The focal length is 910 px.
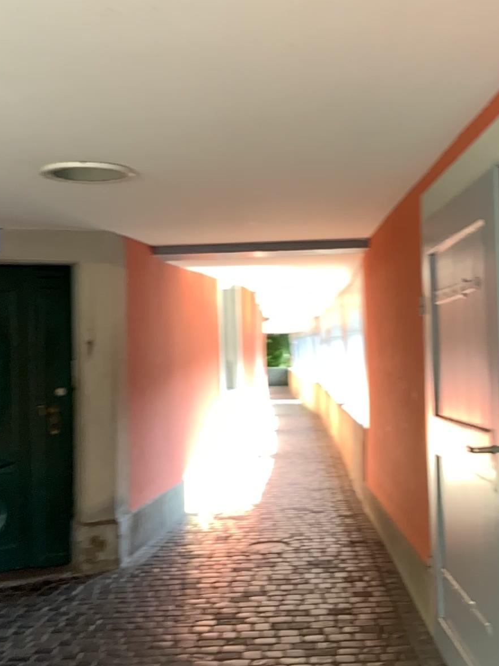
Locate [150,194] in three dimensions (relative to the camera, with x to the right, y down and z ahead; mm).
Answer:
(-476, -670, 4433)

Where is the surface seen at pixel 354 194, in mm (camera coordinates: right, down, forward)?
(534, -707, 4618)

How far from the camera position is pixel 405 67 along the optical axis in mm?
2515

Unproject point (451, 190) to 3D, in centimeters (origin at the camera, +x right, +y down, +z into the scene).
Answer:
(75, -53, 336)

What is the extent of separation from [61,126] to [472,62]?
4.57ft

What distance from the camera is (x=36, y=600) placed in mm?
4802

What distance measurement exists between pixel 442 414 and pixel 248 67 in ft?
5.76

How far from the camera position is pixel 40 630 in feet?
14.2

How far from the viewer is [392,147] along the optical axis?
3524mm

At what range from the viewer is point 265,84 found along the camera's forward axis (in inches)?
105

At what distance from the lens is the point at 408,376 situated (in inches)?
193

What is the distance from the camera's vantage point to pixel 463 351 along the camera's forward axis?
3.28 metres

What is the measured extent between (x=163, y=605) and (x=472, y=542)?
2.01 meters

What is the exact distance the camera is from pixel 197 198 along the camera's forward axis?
464 centimetres

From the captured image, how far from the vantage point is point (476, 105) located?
2.89 m
